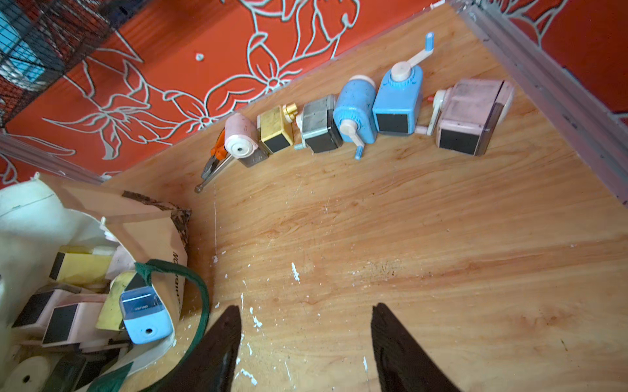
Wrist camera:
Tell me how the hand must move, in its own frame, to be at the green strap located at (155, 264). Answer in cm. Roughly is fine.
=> The gripper should go 21 cm to the left, 13 cm down and 16 cm forward.
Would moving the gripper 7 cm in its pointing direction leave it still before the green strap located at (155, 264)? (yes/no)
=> yes
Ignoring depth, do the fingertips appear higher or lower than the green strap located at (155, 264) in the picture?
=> In the picture, the fingertips appear lower than the green strap located at (155, 264).
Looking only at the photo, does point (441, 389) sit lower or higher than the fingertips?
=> In the photo, point (441, 389) appears lower than the fingertips.
